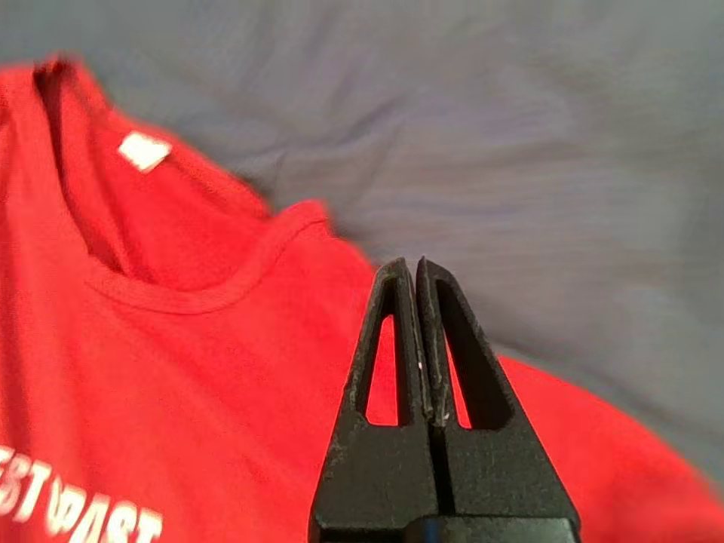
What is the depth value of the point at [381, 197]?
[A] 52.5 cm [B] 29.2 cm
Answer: B
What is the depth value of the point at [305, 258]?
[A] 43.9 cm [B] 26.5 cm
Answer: B
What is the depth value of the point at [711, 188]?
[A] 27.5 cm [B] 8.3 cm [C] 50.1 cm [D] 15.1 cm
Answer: A
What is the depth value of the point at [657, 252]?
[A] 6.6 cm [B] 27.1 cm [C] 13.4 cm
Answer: B
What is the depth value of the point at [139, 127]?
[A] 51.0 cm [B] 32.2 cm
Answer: B
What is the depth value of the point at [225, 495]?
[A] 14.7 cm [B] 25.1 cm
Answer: B
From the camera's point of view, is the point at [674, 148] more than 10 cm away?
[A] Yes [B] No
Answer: A
